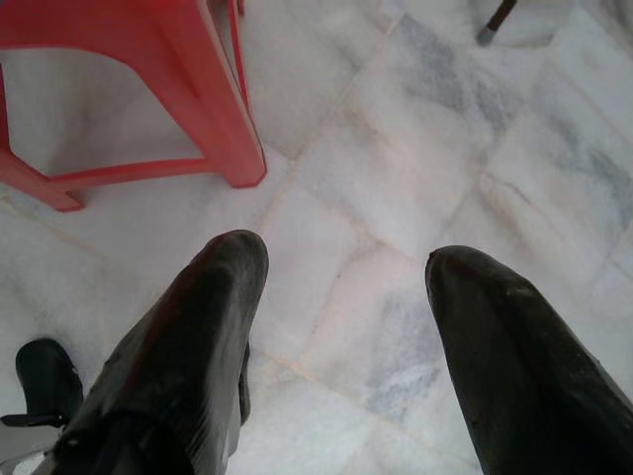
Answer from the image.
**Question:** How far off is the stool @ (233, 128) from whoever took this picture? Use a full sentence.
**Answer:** The stool @ (233, 128) has a depth from the camera of 0.433 m.

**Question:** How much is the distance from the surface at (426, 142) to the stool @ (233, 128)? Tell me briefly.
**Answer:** Straight-line distance, the surface at (426, 142) to the stool @ (233, 128): 0.384 m.

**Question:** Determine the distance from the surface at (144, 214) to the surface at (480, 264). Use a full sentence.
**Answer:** distance from the surface at (144, 214) to the surface at (480, 264) is roughly 0.620 m

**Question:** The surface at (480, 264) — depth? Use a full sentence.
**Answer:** The z-distance from the camera to the surface at (480, 264) is 0.083 m.

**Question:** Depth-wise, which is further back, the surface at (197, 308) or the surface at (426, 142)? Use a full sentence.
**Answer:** Depth comparison of the surface at (197, 308) and the surface at (426, 142): the farther is the surface at (426, 142).

